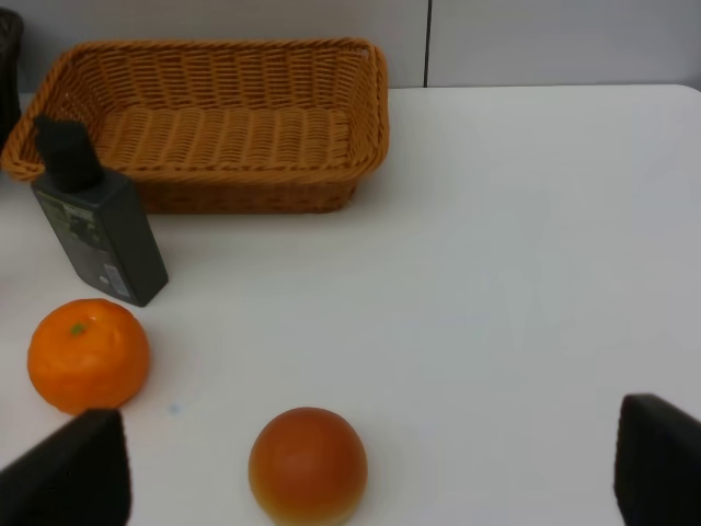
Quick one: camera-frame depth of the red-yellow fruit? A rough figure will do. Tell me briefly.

Roughly 35 centimeters.

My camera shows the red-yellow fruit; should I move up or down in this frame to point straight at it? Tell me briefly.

Nudge it down.

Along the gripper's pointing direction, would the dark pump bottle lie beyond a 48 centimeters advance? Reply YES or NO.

NO

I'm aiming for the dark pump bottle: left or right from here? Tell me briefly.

Going by the photo, left.

